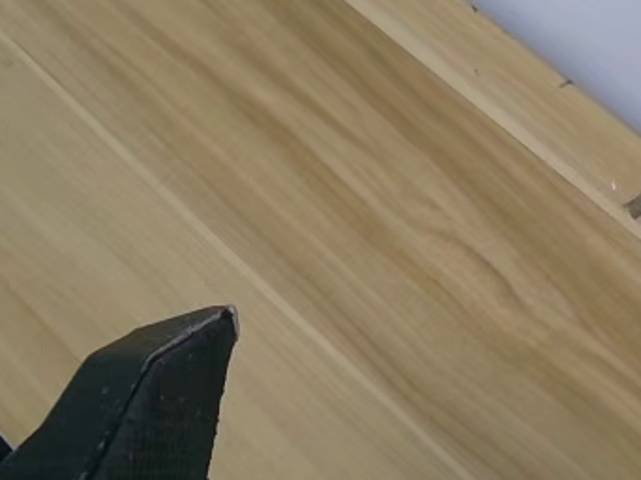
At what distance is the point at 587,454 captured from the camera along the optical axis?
25.4cm

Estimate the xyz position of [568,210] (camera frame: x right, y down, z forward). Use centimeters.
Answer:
(10.6, -1.2, 30.4)

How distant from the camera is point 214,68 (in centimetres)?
33.3

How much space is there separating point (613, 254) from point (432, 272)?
0.259ft

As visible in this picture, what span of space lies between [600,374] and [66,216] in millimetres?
213

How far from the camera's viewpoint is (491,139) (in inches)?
12.76

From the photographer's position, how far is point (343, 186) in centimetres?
30.6

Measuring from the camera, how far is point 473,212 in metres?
0.30

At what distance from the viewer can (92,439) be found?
0.220 feet

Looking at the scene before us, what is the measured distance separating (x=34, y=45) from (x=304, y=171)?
13.0 cm

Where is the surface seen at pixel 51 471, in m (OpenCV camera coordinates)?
(-0.022, 0.019, 0.065)

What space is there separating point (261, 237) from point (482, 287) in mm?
89

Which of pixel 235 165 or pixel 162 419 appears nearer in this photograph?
pixel 162 419

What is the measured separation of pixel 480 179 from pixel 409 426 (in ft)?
0.37

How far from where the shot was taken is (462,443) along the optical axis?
10.08 inches

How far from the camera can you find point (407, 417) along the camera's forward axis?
26.0 cm

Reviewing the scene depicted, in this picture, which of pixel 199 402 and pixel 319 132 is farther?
pixel 319 132

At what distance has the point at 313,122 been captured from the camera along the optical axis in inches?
12.65

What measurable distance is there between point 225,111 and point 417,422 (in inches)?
6.06

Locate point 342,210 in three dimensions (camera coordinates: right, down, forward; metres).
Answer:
(0.009, -0.012, 0.300)

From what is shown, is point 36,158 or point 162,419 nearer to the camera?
point 162,419
